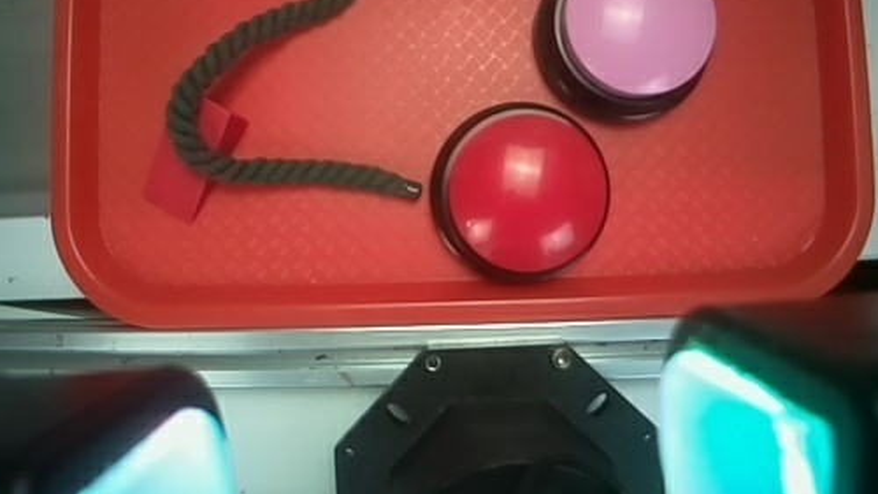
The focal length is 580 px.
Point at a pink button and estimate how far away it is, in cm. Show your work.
Position in the image: (636, 20)
Endpoints: (557, 24), (715, 24)
Span in pixels = 715 - 557 = 158 px
Real span ~ 7.2 cm
Distance from the camera = focal length * real span / span in pixels = 580 * 7.2 / 158 = 26.4 cm
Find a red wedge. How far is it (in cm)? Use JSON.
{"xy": [179, 187], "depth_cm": 28.1}
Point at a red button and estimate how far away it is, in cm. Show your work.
Position in the image: (525, 192)
Endpoints: (452, 244), (592, 141)
Span in pixels = sqrt((592 - 452)**2 + (244 - 141)**2) = 174 px
Real span ~ 8.0 cm
Distance from the camera = focal length * real span / span in pixels = 580 * 8.0 / 174 = 26.7 cm
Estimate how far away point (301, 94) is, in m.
0.290
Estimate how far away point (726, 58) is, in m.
0.292
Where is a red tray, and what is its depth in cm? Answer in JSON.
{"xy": [269, 255], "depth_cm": 28.7}
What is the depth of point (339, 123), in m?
0.290
